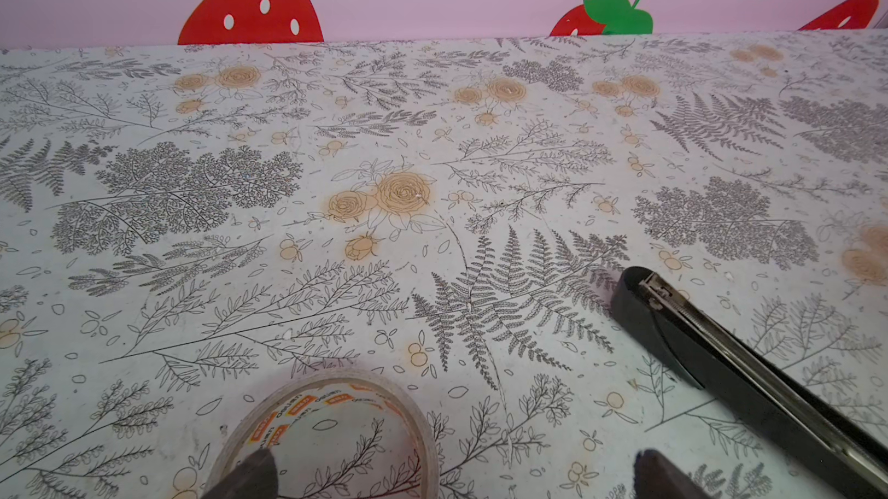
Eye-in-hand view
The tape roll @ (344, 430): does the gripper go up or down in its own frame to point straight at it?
Go down.
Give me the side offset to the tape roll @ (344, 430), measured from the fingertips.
Maybe 0.054 metres left.
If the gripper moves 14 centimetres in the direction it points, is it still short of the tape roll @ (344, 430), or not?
nope
